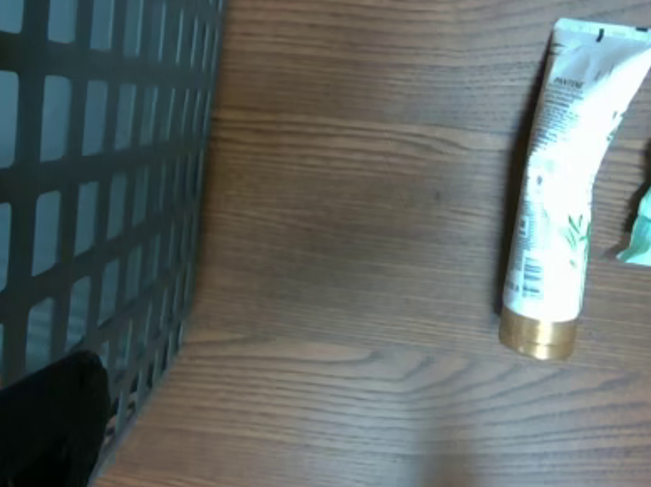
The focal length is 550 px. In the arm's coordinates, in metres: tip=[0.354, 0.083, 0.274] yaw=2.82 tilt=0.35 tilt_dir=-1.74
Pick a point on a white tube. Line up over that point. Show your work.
White tube: at (601, 57)
Where the gripper would land: (405, 193)
Gap right in the picture ≈ 0.110 m
Gap up in the picture ≈ 0.086 m
Picture right, in the arm's axes = (cos(yaw), sin(yaw)) = (cos(2.82), sin(2.82)) = (-0.949, 0.316)
Picture up, in the arm's axes = (-sin(yaw), cos(yaw)) = (-0.316, -0.949)
Move = gap right × picture right + gap up × picture up = 0.110 × (-0.949, 0.316) + 0.086 × (-0.316, -0.949) = (-0.132, -0.047) m
Target = tip + move = (0.354, 0.083) + (-0.132, -0.047) = (0.222, 0.036) m
Length of the move = √((-0.132)² + (-0.047)²) = 0.140 m
Lined up to begin with (within 0.02 m)? 0.140 ≥ 0.02, so no
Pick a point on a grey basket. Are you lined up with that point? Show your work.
Grey basket: at (35, 72)
Where the gripper would land: (405, 193)
Gap right in the picture ≈ -0.102 m
Gap up in the picture ≈ 0.059 m
Picture right, in the arm's axes = (cos(yaw), sin(yaw)) = (cos(2.82), sin(2.82)) = (-0.949, 0.316)
Picture up, in the arm's axes = (-sin(yaw), cos(yaw)) = (-0.316, -0.949)
Move = gap right × picture right + gap up × picture up = -0.102 × (-0.949, 0.316) + 0.059 × (-0.316, -0.949) = (0.078, -0.088) m
Target = tip + move = (0.354, 0.083) + (0.078, -0.088) = (0.432, -0.005) m
Length of the move = √(0.078² + (-0.088)²) = 0.118 m
Lined up (within 0.02 m)? 0.118 ≥ 0.02, so no
